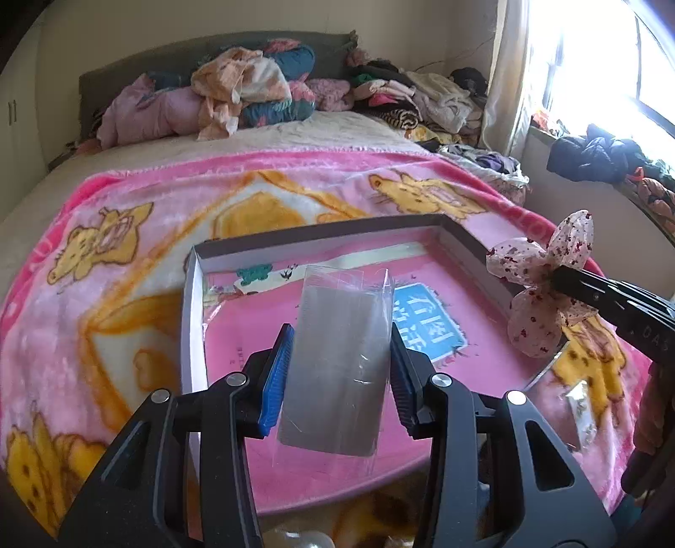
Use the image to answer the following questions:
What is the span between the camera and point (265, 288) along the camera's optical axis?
23.9 centimetres

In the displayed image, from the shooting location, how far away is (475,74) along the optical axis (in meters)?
1.357

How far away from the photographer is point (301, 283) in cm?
24.8

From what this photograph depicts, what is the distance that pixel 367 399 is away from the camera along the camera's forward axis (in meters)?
0.091

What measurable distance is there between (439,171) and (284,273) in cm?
48.7

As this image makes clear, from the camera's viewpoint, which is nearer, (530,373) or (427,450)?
(427,450)

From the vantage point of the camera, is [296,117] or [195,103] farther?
[296,117]

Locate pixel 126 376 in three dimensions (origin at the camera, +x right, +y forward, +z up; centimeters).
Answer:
(-17.1, 14.6, -8.8)

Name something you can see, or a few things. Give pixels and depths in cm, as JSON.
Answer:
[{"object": "heaped clothes", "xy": [249, 93], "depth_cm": 80.7}, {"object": "shallow pink box", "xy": [194, 304], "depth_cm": 19.1}]

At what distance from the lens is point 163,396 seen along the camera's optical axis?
0.061 m

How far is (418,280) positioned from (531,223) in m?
0.321

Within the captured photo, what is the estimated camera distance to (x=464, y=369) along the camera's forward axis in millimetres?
188

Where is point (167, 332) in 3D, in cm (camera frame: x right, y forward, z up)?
(-14.7, 18.7, -5.6)

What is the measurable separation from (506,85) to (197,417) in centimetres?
198.5

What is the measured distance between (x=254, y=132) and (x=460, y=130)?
1297 mm

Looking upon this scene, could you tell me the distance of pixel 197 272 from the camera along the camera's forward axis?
0.721 ft

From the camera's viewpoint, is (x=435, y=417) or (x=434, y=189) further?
(x=434, y=189)

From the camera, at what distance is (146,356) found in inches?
6.48
